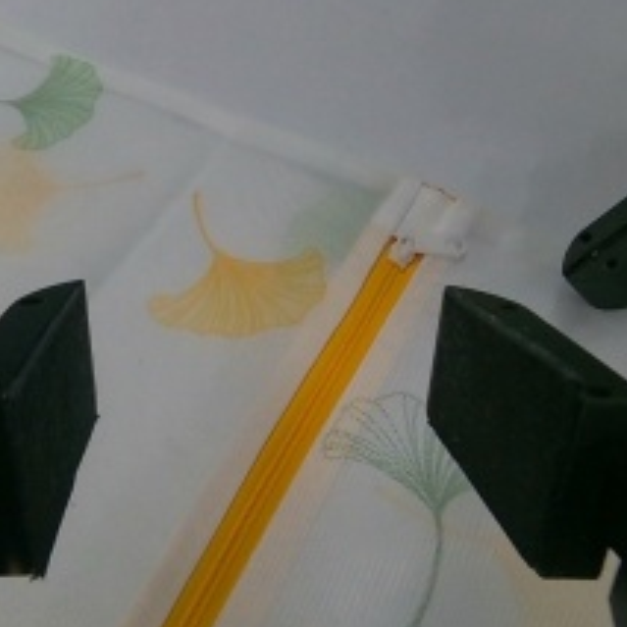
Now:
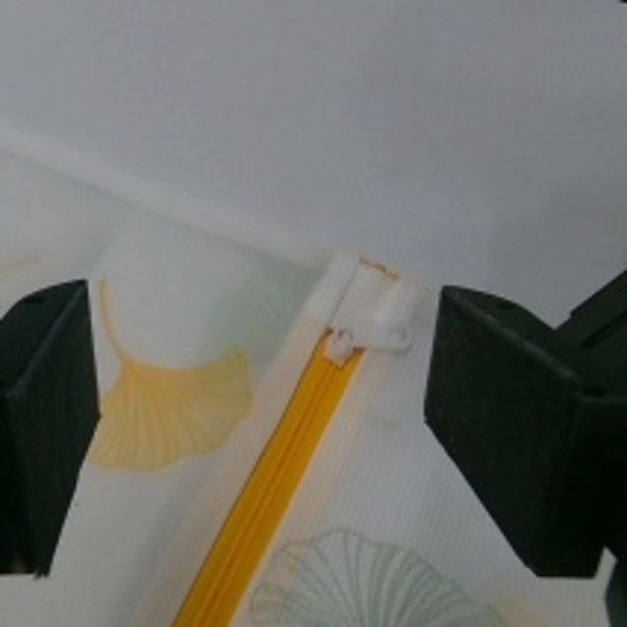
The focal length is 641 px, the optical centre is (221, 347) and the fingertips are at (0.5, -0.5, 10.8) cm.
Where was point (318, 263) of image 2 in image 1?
[385, 186]
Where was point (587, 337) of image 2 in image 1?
[622, 223]
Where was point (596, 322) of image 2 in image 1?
out of view
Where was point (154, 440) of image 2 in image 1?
[243, 315]
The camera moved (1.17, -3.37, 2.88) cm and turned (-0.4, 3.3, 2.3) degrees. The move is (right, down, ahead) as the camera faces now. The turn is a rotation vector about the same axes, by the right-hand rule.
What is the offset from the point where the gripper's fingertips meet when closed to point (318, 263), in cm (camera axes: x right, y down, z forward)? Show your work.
Match in image 1: (385, 186)
Lens distortion: small
With the camera's turn undone = (385, 186) rotated by (0.4, -3.3, -2.3) degrees = (340, 178)
Parallax in y = 178 - 263 = -85 px
Pixels from centre = 178 - 347 = -169 px
Depth = (focal length · move down - pixels from centre · move ahead) / parallax = (641 · (-3.37) - (-169) · 2.88) / (-85) = (-2160.17 - (-486.72)) / (-85) = -1673.45 / (-85) = 19.7 cm
Right of the camera = (x - centre x) · depth / focal length = (318 - 221) · 19.7 / 641 = 3.0 cm
Down from the camera = (y - centre y) · depth / focal length = (263 - 347) · 19.7 / 641 = -2.6 cm
From the fingertips = (right, down, depth) - fingertips = (3.0, -2.6, 19.7) - (0.5, -0.5, 10.8) = (2.5, -2.1, 8.9) cm
Between the fingers? no
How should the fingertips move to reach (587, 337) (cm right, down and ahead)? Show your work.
Match in image 1: (622, 223)
Lens distortion: small
With the camera's turn undone = (622, 223) rotated by (0.4, -3.3, -2.3) degrees = (568, 208)
Parallax in y = 208 - 337 = -129 px
Pixels from centre = 208 - 347 = -139 px
Depth = (focal length · move down - pixels from centre · move ahead) / parallax = (641 · (-3.37) - (-139) · 2.88) / (-129) = (-2160.17 - (-400.32)) / (-129) = -1759.85 / (-129) = 13.6 cm
Right of the camera = (x - centre x) · depth / focal length = (587 - 221) · 13.6 / 641 = 7.8 cm
Down from the camera = (y - centre y) · depth / focal length = (337 - 347) · 13.6 / 641 = -0.2 cm
From the fingertips = (right, down, depth) - fingertips = (7.8, -0.2, 13.6) - (0.5, -0.5, 10.8) = (7.3, 0.3, 2.8) cm
Between the fingers? no
